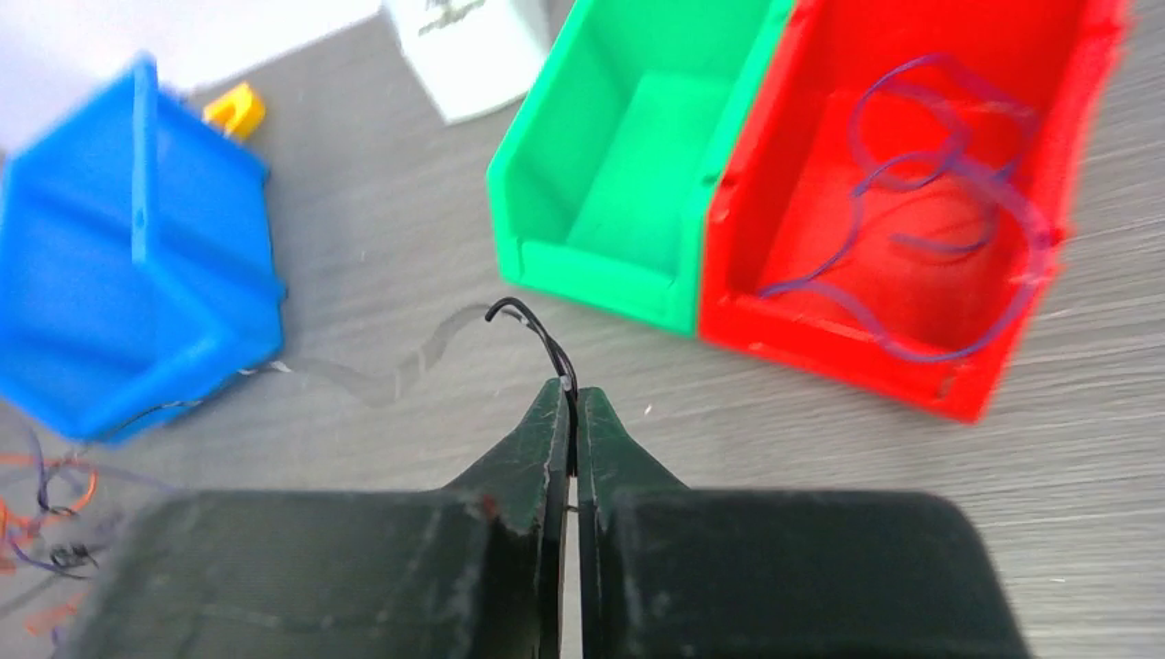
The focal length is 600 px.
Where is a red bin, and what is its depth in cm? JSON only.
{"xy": [1037, 47], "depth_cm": 25.6}
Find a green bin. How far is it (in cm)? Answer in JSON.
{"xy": [620, 137], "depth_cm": 37.9}
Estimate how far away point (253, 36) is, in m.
0.590
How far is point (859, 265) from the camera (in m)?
0.295
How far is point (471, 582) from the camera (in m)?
0.035
